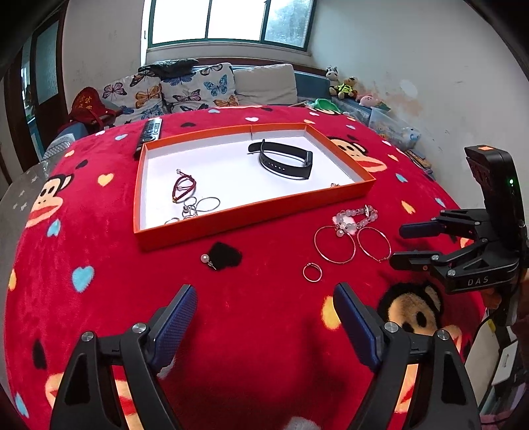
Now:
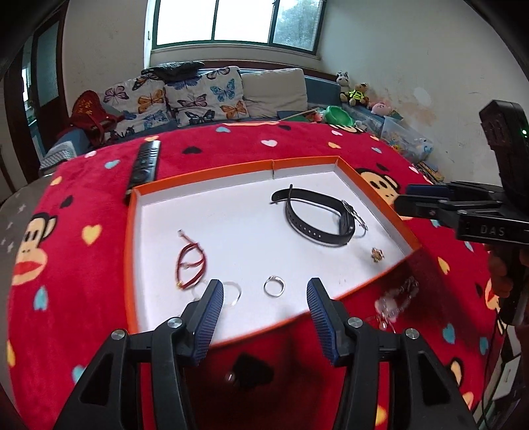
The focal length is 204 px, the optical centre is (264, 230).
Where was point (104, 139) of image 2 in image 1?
hidden
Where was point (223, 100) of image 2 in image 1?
[216, 94]
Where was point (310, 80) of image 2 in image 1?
[300, 75]
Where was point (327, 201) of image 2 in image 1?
[294, 151]
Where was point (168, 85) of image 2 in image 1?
[164, 81]
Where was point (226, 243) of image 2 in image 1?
[212, 175]
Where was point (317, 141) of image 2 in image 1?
[295, 119]
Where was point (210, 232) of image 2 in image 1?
[200, 169]
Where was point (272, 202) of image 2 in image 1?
[249, 152]
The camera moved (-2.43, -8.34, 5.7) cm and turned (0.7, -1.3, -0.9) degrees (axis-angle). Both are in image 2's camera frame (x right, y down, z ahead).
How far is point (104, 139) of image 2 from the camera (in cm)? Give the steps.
Same point in image 1: hidden, so can't triangulate
Estimated depth: about 95.1 cm
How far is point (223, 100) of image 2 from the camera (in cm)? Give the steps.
Same point in image 1: (216, 94)
Lens distortion: too large to triangulate
Estimated depth: about 127.1 cm
